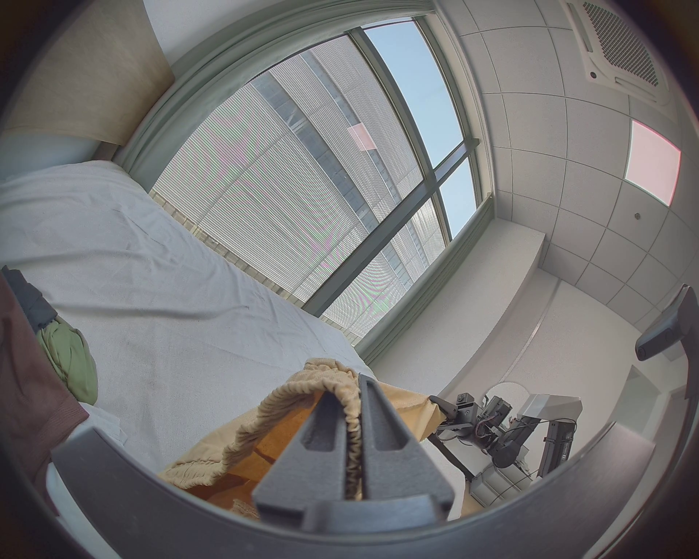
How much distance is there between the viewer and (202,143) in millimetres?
708

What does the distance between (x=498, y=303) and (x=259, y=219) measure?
2.42 meters

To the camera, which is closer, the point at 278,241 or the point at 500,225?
the point at 278,241

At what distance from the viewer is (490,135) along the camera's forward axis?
4.594ft

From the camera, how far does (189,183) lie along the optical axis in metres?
0.76

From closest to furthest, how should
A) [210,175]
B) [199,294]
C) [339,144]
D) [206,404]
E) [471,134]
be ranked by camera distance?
[206,404], [199,294], [210,175], [339,144], [471,134]

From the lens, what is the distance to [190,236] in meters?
0.73

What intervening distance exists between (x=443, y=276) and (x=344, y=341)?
142.4cm

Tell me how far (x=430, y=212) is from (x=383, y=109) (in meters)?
1.11

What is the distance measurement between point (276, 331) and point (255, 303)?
0.17 meters

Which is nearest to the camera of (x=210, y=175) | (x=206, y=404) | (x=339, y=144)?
(x=206, y=404)

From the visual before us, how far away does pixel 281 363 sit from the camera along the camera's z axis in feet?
1.93

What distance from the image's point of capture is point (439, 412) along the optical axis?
0.30 metres

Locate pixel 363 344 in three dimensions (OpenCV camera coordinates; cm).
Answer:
(15.7, 66.9, 189.3)

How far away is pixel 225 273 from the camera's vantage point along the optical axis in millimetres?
787

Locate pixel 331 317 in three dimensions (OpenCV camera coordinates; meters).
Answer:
(-0.157, 0.342, 1.697)

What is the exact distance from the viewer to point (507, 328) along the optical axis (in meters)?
2.09

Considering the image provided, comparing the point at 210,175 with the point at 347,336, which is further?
the point at 347,336

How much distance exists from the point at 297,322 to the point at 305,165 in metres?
0.97

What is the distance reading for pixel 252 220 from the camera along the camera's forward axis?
1060 mm

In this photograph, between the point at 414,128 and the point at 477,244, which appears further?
the point at 477,244

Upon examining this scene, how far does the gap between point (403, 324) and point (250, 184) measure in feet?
6.35

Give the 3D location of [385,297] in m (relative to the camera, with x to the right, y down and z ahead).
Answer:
(0.401, 0.192, 2.001)
